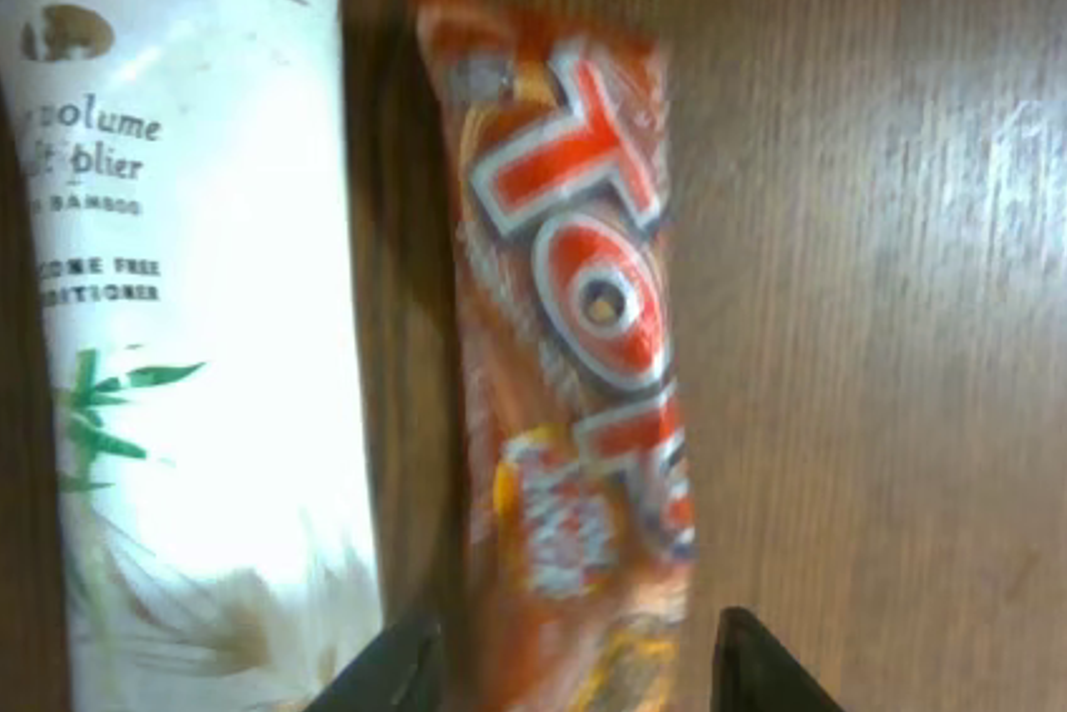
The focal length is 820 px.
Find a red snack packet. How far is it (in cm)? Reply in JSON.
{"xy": [547, 84], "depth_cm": 13.5}
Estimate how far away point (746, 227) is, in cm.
17.5
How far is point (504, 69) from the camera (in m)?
0.135
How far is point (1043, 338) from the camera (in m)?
0.188
